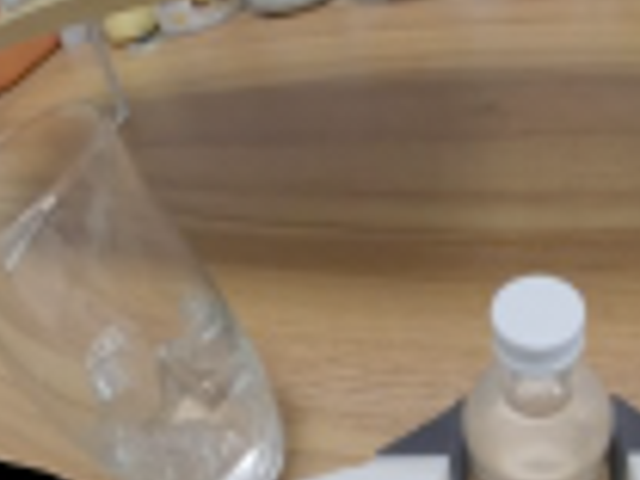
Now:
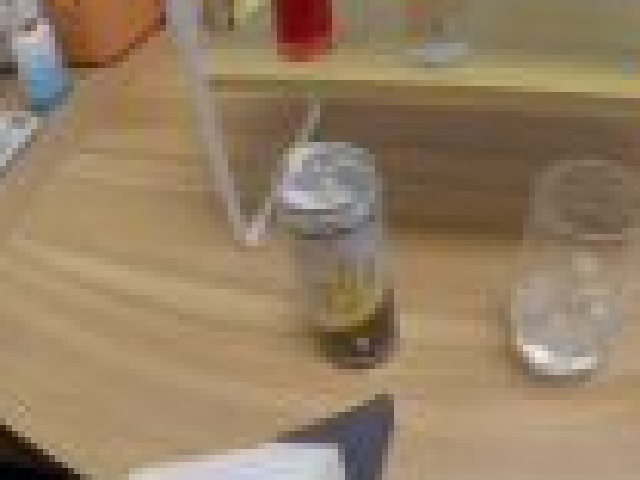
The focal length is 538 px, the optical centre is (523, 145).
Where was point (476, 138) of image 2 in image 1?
[275, 123]
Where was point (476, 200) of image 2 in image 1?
[226, 208]
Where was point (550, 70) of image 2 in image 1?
out of view
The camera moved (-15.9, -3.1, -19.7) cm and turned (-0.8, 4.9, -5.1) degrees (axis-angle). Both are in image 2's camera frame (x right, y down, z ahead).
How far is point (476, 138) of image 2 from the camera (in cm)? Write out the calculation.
Match in image 1: (275, 123)
Lens distortion: too large to triangulate
Estimated depth ≈ 53.8 cm
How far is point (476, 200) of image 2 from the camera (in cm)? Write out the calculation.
Match in image 1: (226, 208)
Lens distortion: too large to triangulate
Estimated depth ≈ 46.1 cm
